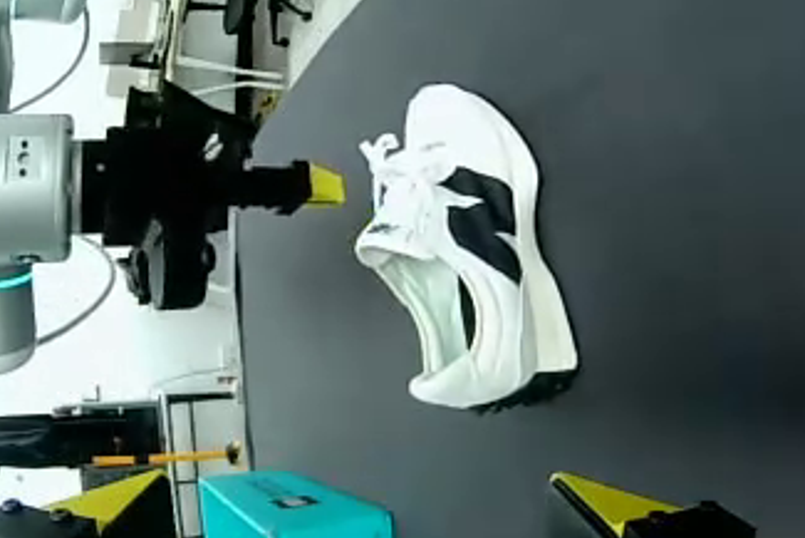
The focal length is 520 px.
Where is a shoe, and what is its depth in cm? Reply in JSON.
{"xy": [452, 234], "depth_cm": 37.1}
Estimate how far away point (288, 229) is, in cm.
89.8
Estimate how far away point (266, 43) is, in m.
3.555
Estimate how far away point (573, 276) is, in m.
0.374
